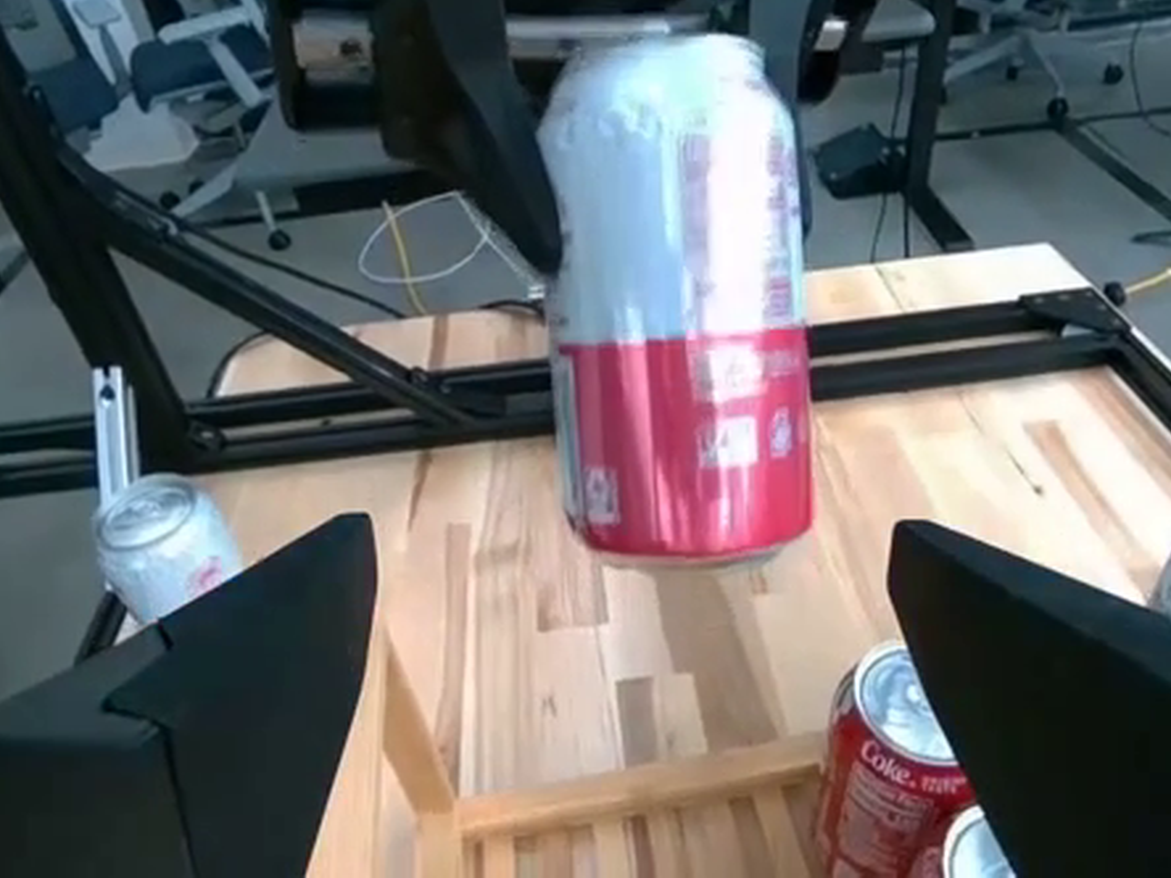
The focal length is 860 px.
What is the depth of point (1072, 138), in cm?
285.0
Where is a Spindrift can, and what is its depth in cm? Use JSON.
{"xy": [668, 125], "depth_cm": 18.6}
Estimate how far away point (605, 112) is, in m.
0.190
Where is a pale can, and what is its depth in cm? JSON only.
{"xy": [170, 557], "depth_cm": 44.0}
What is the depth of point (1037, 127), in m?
2.944
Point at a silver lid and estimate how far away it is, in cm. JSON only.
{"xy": [895, 707], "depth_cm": 32.0}
